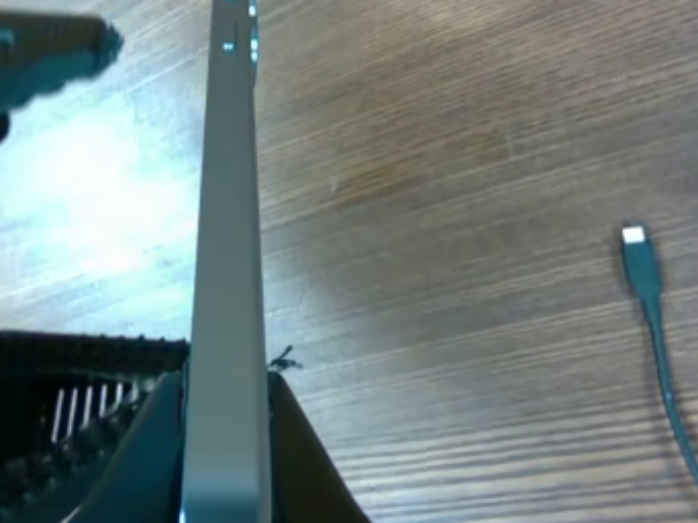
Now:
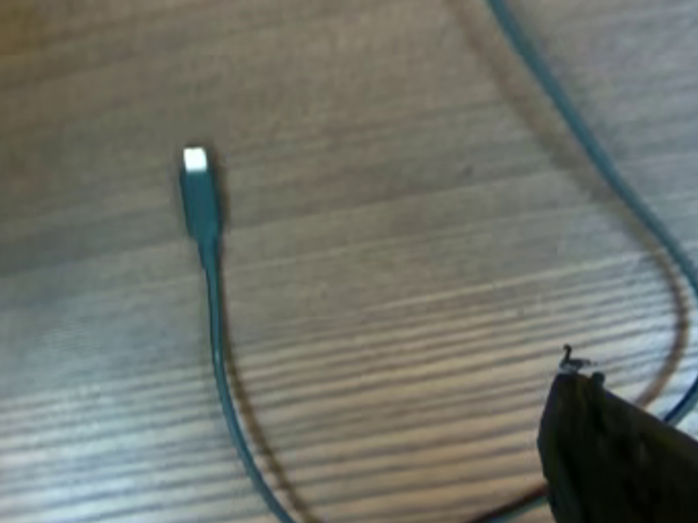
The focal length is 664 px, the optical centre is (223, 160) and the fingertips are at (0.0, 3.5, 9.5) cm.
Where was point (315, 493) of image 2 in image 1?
out of view
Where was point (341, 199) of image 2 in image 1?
out of view
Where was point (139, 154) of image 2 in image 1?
[582, 233]
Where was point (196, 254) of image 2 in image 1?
[638, 311]
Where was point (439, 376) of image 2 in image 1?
out of view
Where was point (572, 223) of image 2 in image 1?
out of view
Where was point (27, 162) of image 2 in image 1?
[490, 243]
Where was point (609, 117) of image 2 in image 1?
out of view
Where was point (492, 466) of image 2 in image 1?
out of view
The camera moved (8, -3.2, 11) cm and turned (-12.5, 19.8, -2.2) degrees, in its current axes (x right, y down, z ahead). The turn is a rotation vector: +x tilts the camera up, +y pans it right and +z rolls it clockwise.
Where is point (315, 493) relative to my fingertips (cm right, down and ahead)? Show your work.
In image 1: out of view, so can't triangulate
Depth by eye: about 24.7 cm
Right of the camera = (x - centre x) * depth / focal length = (315 - 223) * 24.7 / 664 = 3.4 cm
Down from the camera = (y - centre y) * depth / focal length = (493 - 160) * 24.7 / 664 = 12.4 cm
Offset = (right, down, depth) - fingertips = (3.4, 12.4, 24.7) - (0.0, 3.5, 9.5) = (3.4, 8.9, 15.2) cm
Is that point where the fingertips would close? no
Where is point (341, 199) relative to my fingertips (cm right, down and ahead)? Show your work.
In image 1: out of view, so can't triangulate
Depth by eye: about 22.5 cm
Right of the camera = (x - centre x) * depth / focal length = (341 - 223) * 22.5 / 664 = 4.0 cm
Down from the camera = (y - centre y) * depth / focal length = (199 - 160) * 22.5 / 664 = 1.3 cm
Offset = (right, down, depth) - fingertips = (4.0, 1.3, 22.5) - (0.0, 3.5, 9.5) = (4.0, -2.2, 13.0) cm
Is that point where the fingertips would close? no
